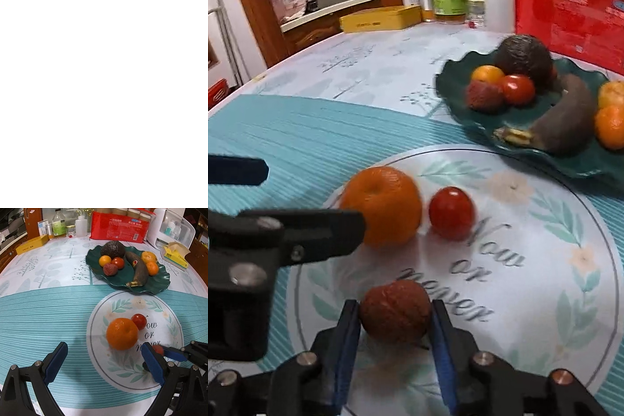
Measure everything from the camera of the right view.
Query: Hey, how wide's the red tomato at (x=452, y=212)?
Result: 2.5cm
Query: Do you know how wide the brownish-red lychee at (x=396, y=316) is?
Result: 3.0cm
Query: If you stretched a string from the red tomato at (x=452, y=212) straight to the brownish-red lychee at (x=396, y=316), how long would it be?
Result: 6.1cm
